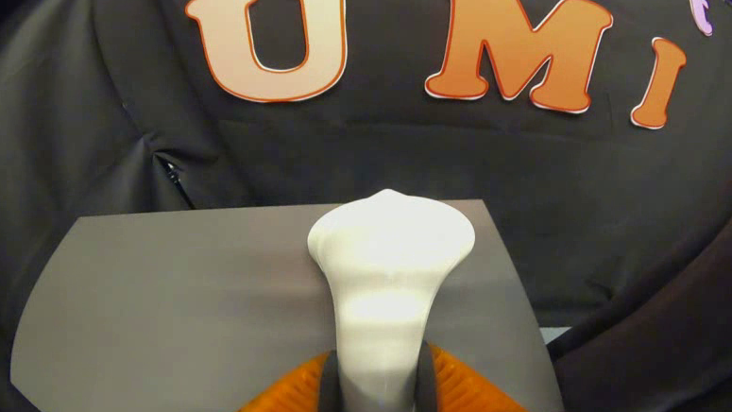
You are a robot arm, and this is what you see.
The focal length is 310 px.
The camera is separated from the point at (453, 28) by 49 cm.
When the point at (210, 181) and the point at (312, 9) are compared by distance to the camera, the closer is the point at (312, 9).
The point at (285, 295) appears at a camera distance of 24 cm.
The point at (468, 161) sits 71 cm from the camera.
